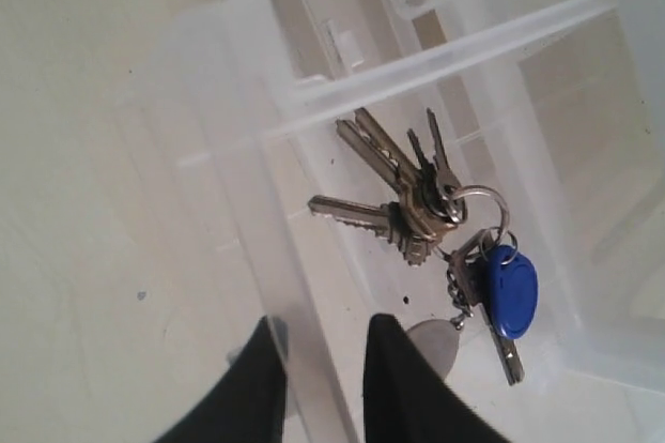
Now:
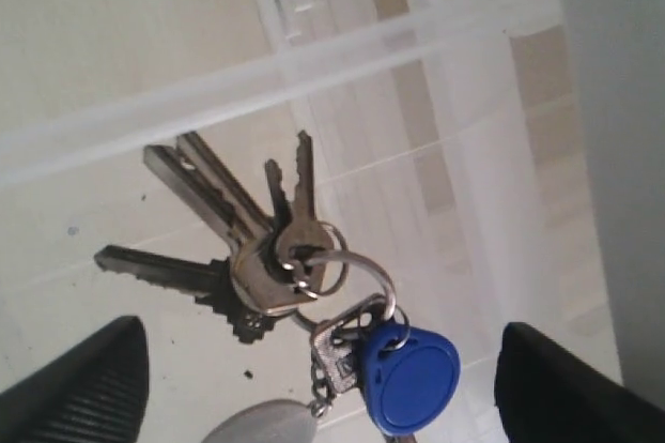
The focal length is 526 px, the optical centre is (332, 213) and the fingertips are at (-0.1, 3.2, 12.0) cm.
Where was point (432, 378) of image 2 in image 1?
[525, 291]
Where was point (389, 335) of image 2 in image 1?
[504, 252]
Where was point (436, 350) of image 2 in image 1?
[526, 268]
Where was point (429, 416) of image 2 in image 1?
[525, 325]
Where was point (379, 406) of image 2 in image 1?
[502, 309]
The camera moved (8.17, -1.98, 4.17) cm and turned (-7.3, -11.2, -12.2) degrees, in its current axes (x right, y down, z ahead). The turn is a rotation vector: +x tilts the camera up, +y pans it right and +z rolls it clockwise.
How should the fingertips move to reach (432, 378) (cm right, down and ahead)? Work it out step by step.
Same point in image 1: (525, 291)
Lens distortion: small
Without the rotation = (525, 291) rotated by (7.3, 11.2, 12.2) degrees = (631, 281)
Parallax in x = 631 − 432 = 199 px
Pixels from centre = 631 − 332 = 299 px
Depth = (focal length × move right − pixels from centre × move ahead) ÷ parallax = (526 × 8.17 − 299 × 4.17) ÷ 199 = (4297.42 − 1246.83) ÷ 199 = 3050.59 ÷ 199 = 15.3 cm
Right of the camera = (x − centre x) × depth ÷ focal length = (432 − 332) × 15.3 ÷ 526 = 2.9 cm
Down from the camera = (y − centre y) × depth ÷ focal length = (378 − 213) × 15.3 ÷ 526 = 4.8 cm
From the fingertips = (right, down, depth) − fingertips = (2.9, 4.8, 15.3) − (-0.1, 3.2, 12.0) = (3.0, 1.6, 3.3) cm
If I closed now, would that point be between the fingertips? no
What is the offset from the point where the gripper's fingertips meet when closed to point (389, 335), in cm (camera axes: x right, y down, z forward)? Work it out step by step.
Same point in image 1: (504, 252)
Lens distortion: small
Without the rotation = (504, 252) rotated by (7.3, 11.2, 12.2) degrees = (619, 236)
Parallax in x = 619 − 389 = 230 px
Pixels from centre = 619 − 332 = 287 px
Depth = (focal length × move right − pixels from centre × move ahead) ÷ parallax = (526 × 8.17 − 287 × 4.17) ÷ 230 = (4297.42 − 1196.79) ÷ 230 = 3100.63 ÷ 230 = 13.5 cm
Right of the camera = (x − centre x) × depth ÷ focal length = (389 − 332) × 13.5 ÷ 526 = 1.5 cm
Down from the camera = (y − centre y) × depth ÷ focal length = (335 − 213) × 13.5 ÷ 526 = 3.1 cm
From the fingertips = (right, down, depth) − fingertips = (1.5, 3.1, 13.5) − (-0.1, 3.2, 12.0) = (1.6, -0.1, 1.5) cm
If I closed now, would that point be between the fingertips? maybe
